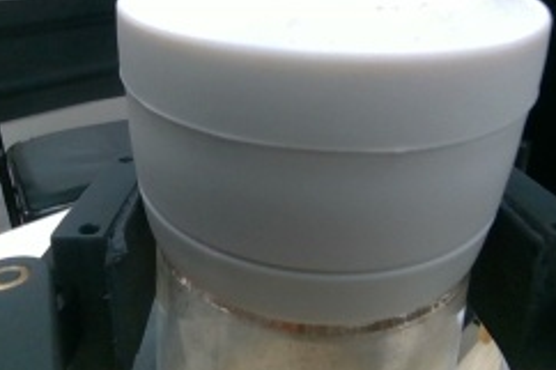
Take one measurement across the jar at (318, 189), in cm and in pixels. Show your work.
True size ≈ 5.1 cm
Opposite edges: (141, 189), (502, 189)
Size in pixels = 502 − 141 = 361 px
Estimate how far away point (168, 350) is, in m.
0.08
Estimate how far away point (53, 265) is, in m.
0.07
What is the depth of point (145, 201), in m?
0.07
